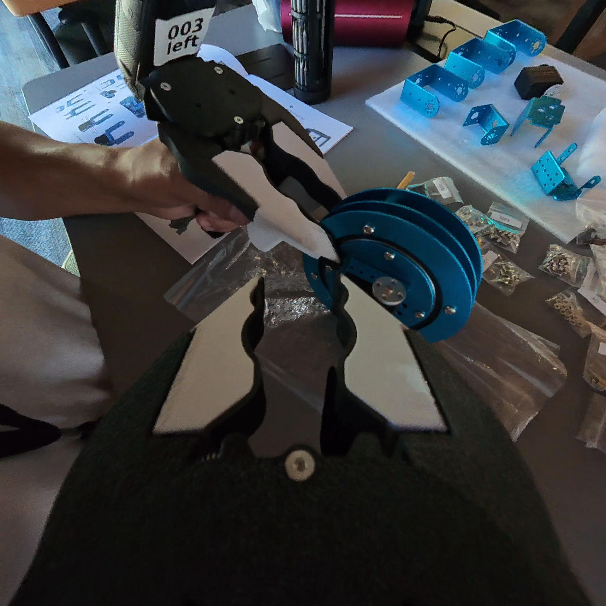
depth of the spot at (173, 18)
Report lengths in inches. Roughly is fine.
5 in.
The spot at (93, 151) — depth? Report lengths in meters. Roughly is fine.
0.23 m.
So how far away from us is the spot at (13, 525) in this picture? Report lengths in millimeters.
142 mm.
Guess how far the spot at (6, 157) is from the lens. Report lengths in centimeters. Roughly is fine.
25 cm.
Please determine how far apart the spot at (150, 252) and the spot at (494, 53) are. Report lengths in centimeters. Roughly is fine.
54 cm.
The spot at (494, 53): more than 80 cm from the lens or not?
No.
